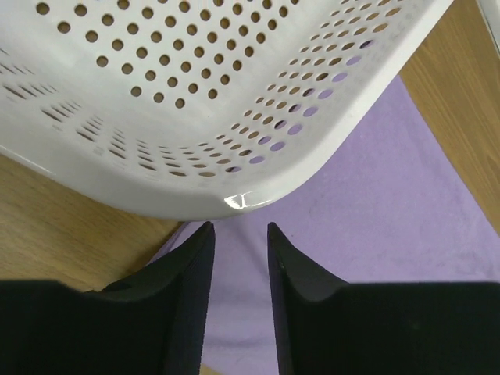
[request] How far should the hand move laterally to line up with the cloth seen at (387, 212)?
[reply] 12.8cm to the right.
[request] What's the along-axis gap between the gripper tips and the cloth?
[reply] Around 7.9cm.
